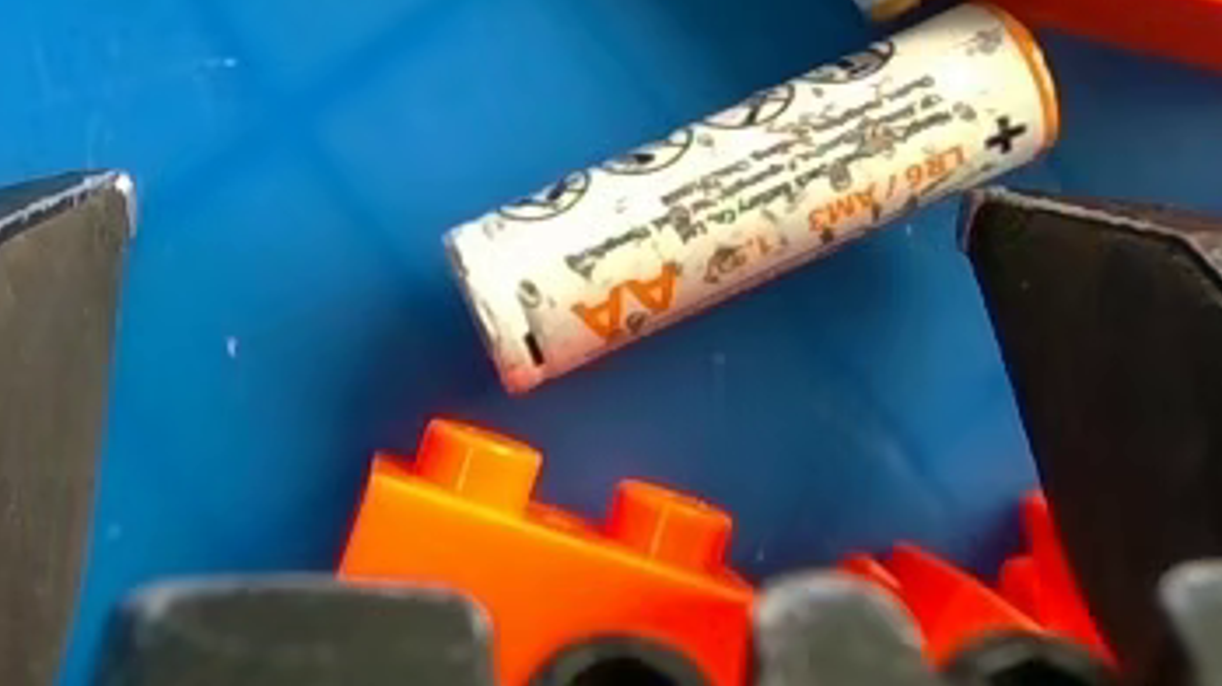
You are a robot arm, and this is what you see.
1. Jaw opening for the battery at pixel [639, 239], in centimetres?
1.4 centimetres
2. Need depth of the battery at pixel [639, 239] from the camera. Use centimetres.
I'd estimate 10.7 centimetres.
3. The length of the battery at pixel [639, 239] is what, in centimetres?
My estimate is 4.9 centimetres.
